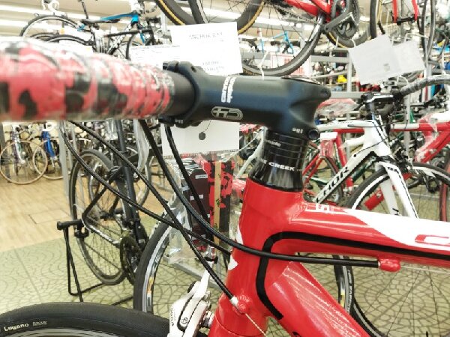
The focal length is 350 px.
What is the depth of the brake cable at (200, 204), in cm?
25.6
